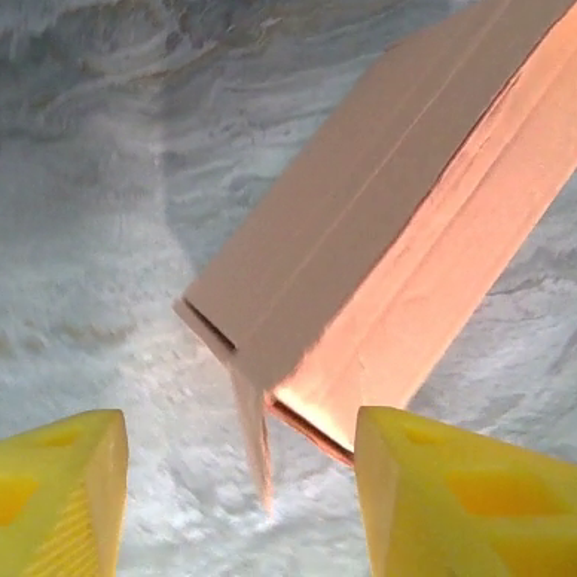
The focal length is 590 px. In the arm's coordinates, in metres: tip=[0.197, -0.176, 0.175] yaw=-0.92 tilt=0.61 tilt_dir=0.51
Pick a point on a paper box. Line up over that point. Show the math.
Paper box: pixel (432, 220)
Where the gripper would land: (203, 359)
Offset right in the picture ≈ 0.056 m
Offset up in the picture ≈ 0.044 m
Picture right, in the arm's axes = (cos(yaw), sin(yaw)) = (cos(-0.92), sin(-0.92)) = (0.606, -0.796)
Picture up, in the arm's axes = (-sin(yaw), cos(yaw)) = (0.796, 0.606)
Move = offset right × picture right + offset up × picture up = 0.056 × (0.606, -0.796) + 0.044 × (0.796, 0.606) = (0.069, -0.018) m
Goal = tip + move = (0.197, -0.176) + (0.069, -0.018) = (0.266, -0.194) m
Distance to move = √(0.069² + (-0.018)²) = 0.071 m
Lined up to begin with (within 0.02 m)? 0.071 ≥ 0.02, so no
